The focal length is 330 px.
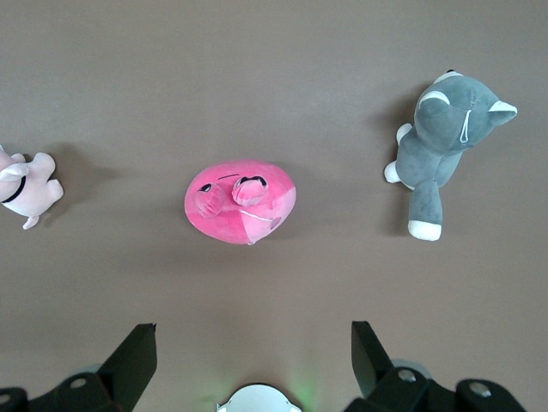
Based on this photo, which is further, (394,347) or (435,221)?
(394,347)

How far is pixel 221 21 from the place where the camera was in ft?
1.96

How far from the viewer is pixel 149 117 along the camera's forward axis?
2.077ft

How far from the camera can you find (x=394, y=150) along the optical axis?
62.9 centimetres

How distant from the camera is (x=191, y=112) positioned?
2.062ft

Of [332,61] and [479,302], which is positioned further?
[479,302]

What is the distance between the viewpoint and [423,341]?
701 mm

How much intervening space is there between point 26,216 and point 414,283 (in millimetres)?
778

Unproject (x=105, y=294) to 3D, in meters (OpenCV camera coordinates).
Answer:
(-0.359, 0.188, 0.704)

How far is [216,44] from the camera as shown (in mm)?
605

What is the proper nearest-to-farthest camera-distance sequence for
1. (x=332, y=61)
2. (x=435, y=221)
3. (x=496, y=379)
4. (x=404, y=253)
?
(x=435, y=221)
(x=332, y=61)
(x=404, y=253)
(x=496, y=379)

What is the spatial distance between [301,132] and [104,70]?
1.267 feet

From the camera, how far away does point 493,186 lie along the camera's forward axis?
635mm

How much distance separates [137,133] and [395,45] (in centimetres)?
50.6

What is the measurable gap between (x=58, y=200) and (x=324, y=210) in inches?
21.03

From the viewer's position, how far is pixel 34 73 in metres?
0.62

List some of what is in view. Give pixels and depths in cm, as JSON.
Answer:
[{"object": "pink toy", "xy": [240, 199], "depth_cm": 46.4}]

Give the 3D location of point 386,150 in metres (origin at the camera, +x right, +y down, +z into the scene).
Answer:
(0.215, -0.105, 0.629)
